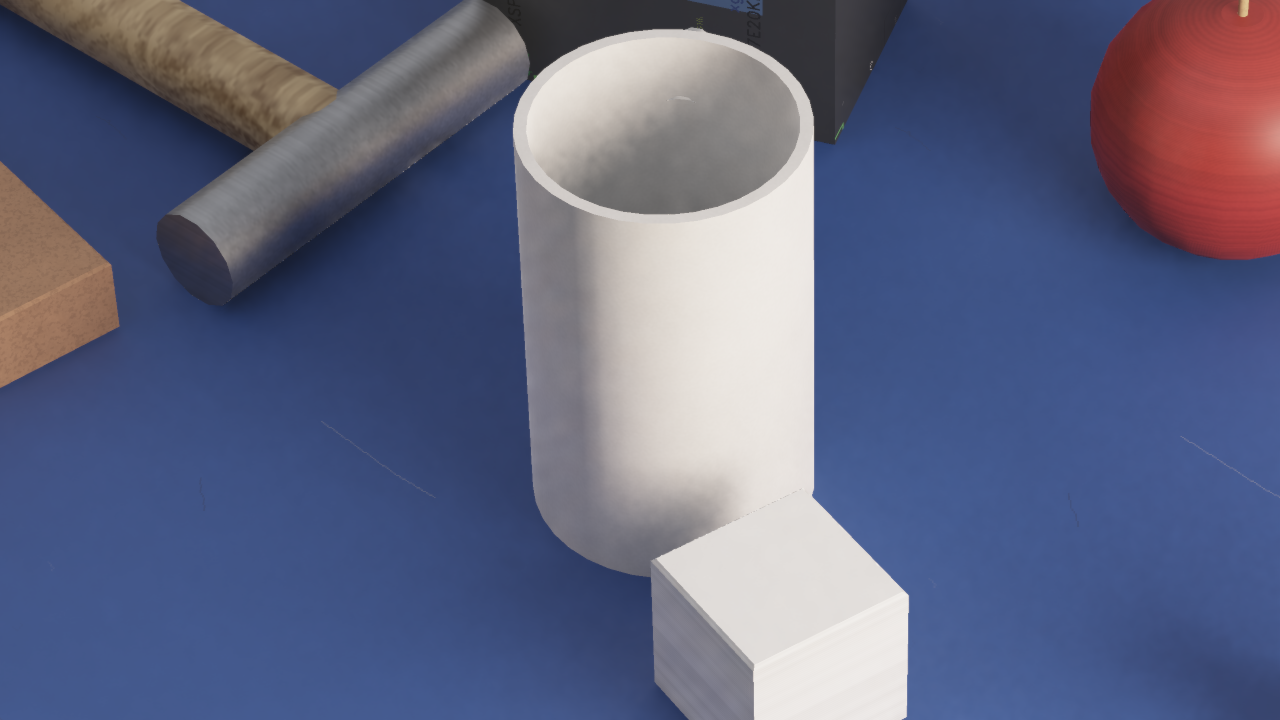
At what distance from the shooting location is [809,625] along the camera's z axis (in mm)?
1092

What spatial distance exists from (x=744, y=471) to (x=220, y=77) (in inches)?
8.04

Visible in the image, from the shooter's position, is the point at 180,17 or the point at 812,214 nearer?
the point at 812,214

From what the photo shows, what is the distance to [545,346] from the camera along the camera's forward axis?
3.713 ft

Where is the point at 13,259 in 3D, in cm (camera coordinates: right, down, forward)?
(-15.5, -2.5, 121.7)

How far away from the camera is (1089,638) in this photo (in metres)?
1.144

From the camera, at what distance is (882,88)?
129.1 cm

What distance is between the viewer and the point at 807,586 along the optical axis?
3.612 feet

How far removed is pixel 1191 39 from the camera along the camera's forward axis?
1.202 m

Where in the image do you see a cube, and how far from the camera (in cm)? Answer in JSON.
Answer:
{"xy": [779, 622], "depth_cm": 109.3}

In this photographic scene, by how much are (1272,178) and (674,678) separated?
200 mm

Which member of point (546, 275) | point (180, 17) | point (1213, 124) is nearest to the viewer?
point (546, 275)

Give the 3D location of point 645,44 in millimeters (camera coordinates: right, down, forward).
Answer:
(1, -73, 1134)

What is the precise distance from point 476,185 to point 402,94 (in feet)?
0.103

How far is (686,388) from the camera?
1.121 metres

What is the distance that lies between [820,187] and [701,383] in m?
0.155

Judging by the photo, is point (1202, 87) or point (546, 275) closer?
point (546, 275)

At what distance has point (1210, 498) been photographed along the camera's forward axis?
1.177 metres

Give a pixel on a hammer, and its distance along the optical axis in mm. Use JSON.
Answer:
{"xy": [288, 120], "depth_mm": 1254}
